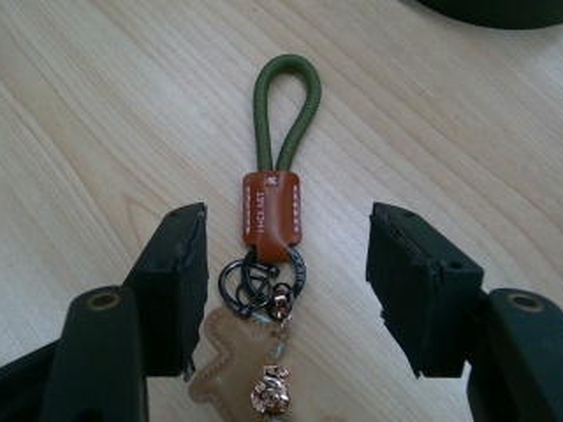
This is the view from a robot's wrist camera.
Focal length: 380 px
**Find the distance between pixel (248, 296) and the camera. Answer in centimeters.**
It's about 16.4 cm away.

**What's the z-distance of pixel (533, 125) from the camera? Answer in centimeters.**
Approximately 19.0 cm.

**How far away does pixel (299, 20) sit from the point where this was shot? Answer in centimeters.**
It's 20.5 cm away.

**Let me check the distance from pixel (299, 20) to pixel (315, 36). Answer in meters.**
Just about 0.013 m.

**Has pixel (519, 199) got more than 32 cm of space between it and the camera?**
no

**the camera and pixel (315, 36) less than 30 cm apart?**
yes

